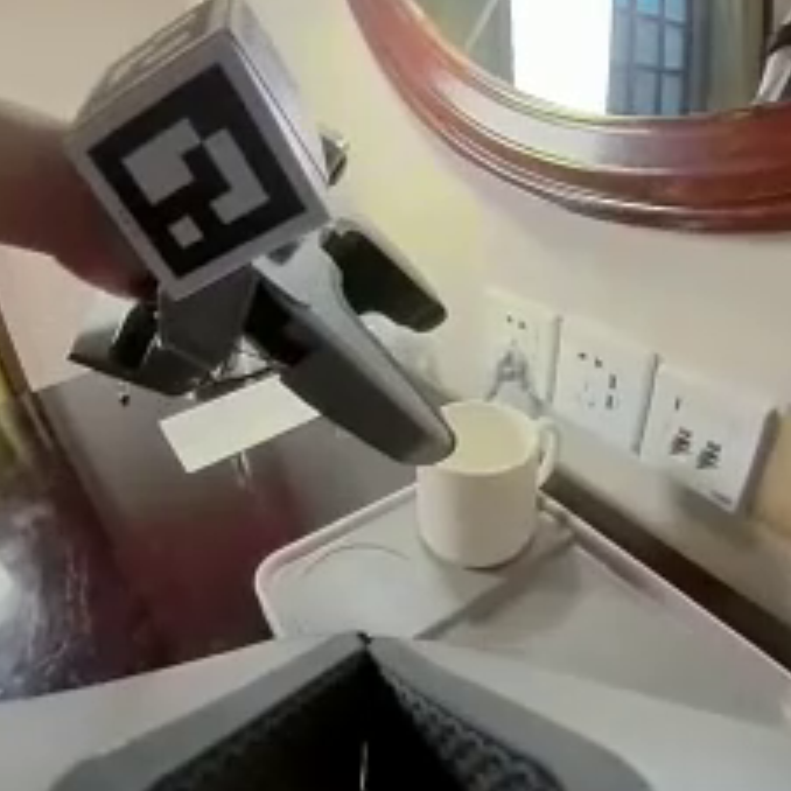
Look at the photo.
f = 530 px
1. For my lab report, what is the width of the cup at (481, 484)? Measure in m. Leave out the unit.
0.083
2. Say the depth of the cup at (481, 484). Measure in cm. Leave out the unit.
32.1
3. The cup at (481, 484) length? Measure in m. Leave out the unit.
0.116
